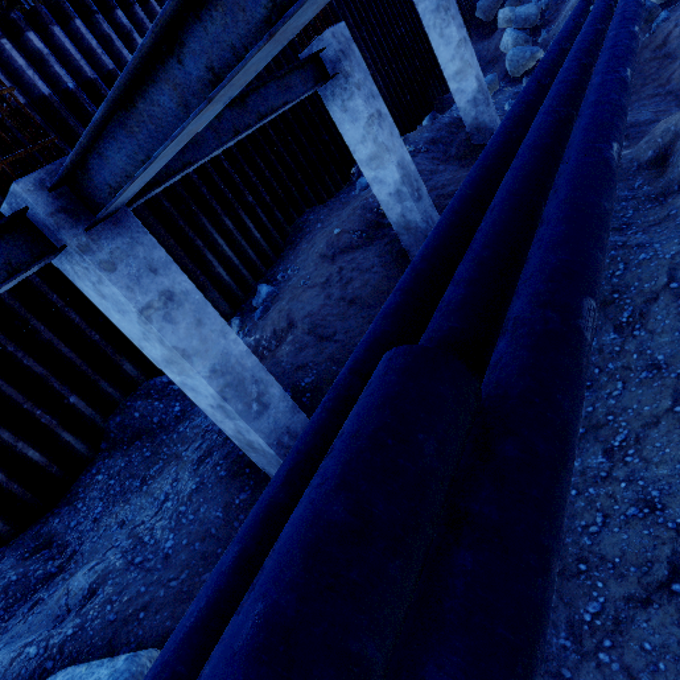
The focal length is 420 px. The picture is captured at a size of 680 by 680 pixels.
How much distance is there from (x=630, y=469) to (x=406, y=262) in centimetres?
532

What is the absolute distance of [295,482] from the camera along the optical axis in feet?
10.8

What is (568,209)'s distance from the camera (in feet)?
13.9

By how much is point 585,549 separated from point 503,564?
2149mm

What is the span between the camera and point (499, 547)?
2014 millimetres

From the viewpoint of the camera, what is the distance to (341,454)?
209cm

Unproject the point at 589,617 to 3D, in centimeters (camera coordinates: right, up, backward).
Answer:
(187, -208, -302)

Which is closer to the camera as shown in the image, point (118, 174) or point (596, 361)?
point (118, 174)

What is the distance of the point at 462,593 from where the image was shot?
190 cm

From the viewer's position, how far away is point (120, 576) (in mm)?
4858

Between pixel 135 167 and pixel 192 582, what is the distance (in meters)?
4.26

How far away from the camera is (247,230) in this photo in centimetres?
1042

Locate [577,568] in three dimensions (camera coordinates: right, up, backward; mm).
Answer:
(1976, -1908, -3379)

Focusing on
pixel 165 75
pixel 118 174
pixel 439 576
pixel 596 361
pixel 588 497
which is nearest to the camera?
pixel 439 576

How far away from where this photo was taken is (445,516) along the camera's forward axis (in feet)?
7.49

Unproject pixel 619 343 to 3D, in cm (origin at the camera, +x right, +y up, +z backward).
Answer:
(355, -7, -532)

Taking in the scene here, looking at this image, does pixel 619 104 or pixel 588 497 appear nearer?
pixel 588 497

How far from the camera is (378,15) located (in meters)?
16.2

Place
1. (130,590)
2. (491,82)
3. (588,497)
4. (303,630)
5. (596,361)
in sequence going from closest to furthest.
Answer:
1. (303,630)
2. (588,497)
3. (130,590)
4. (596,361)
5. (491,82)

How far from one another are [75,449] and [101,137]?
233 inches

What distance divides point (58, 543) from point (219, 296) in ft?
17.8

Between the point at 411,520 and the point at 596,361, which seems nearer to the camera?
the point at 411,520

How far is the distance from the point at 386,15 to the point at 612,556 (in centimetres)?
1948
